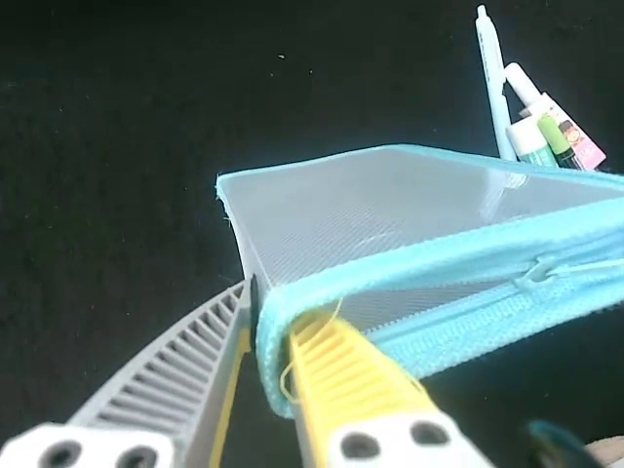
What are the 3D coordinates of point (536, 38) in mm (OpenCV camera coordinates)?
(179, -143, 337)

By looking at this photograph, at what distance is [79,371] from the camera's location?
285 millimetres

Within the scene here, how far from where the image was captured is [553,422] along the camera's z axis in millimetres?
292

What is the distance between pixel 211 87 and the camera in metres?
0.321

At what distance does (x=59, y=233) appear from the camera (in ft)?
0.979

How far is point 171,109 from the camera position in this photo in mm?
317

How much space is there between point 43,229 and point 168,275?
0.090 metres

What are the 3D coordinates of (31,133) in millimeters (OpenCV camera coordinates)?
(-188, -66, 311)

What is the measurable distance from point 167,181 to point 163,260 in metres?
0.055

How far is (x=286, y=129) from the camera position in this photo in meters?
0.318

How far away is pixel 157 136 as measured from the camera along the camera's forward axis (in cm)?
31.3

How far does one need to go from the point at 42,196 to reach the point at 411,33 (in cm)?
28.9

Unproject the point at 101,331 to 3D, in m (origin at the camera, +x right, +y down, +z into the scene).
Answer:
(-0.129, 0.067, 0.289)

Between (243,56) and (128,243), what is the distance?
15.7cm

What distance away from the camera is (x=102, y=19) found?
0.327 meters

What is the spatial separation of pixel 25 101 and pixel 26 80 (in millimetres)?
16

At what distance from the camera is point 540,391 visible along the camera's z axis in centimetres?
29.5

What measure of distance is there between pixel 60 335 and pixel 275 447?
15.5 centimetres
